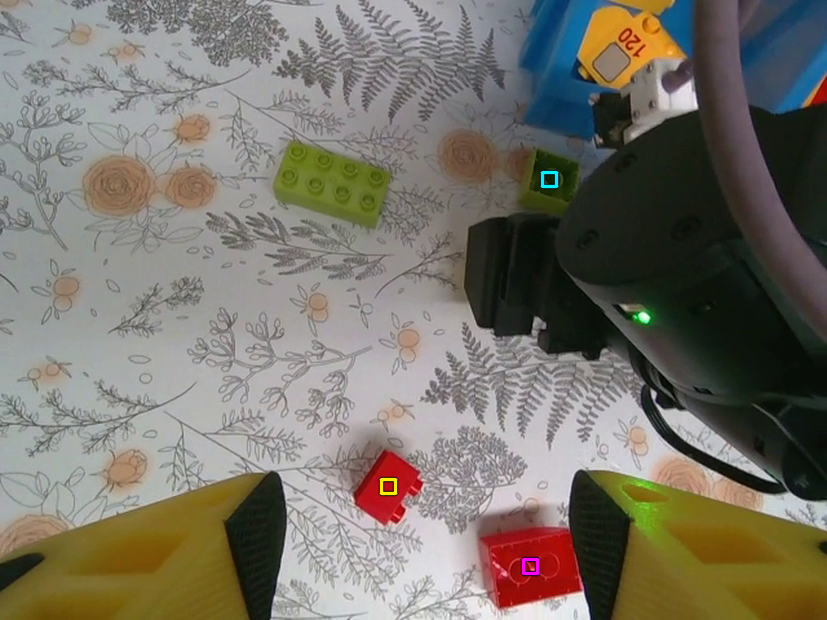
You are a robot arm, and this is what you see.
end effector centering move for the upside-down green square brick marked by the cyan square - Right: 83 millimetres; up: 6 millimetres.
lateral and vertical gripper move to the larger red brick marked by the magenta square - Right: 57 millimetres; down: 166 millimetres.
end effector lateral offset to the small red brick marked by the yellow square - Left: 17 millimetres.
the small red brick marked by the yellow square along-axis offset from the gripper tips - 121 millimetres.
